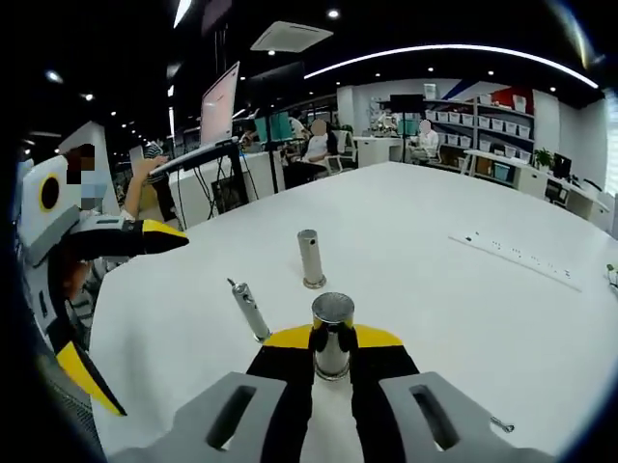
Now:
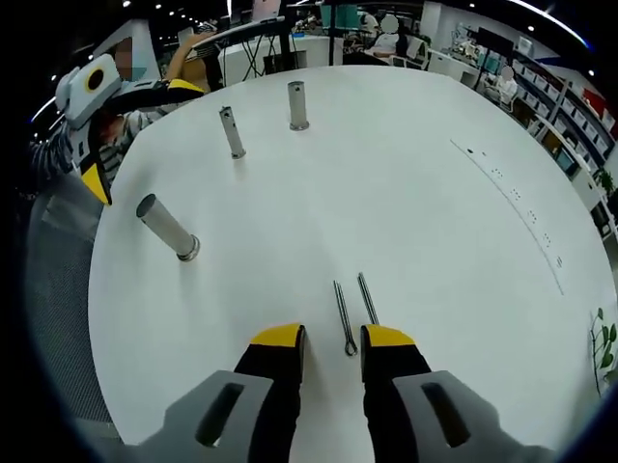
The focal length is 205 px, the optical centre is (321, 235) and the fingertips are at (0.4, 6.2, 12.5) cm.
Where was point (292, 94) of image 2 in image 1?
[305, 247]
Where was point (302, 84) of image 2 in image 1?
[316, 236]
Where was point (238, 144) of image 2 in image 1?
[263, 327]
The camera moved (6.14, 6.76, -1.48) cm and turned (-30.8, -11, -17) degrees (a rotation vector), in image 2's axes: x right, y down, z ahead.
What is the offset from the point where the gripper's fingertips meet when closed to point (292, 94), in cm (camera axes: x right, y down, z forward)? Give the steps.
Match in image 1: (305, 247)
Lens distortion: too large to triangulate
Depth by eye ≈ 19.6 cm
Right of the camera ≈ -3.4 cm
Down from the camera ≈ -16.6 cm
Offset = (right, down, depth) - fingertips = (-3.4, -16.6, 19.6) - (0.4, 6.2, 12.5) = (-3.8, -22.8, 7.1) cm
Is that point where the fingertips would close? no
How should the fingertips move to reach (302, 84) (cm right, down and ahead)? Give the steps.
Match in image 1: (316, 236)
Lens distortion: large, but it has little effect on this depth
Corrected for the turn = (316, 236) rotated by (30.8, 11, 17) degrees = (377, 119)
Shift in x = 377 - 302 = 75 px
Pixels from centre = 377 - 321 = 56 px
Depth = (focal length × move right - pixels from centre × move ahead) / shift = (205 × 6.14 - 56 × (-1.48)) / 75 = (1258.7 - (-82.88)) / 75 = 1341.58 / 75 = 17.9 cm
Right of the camera ≈ -2.1 cm
Down from the camera ≈ -16.6 cm
Offset = (right, down, depth) - fingertips = (-2.1, -16.6, 17.9) - (0.4, 6.2, 12.5) = (-2.5, -22.8, 5.4) cm
Is that point where the fingertips would close? no
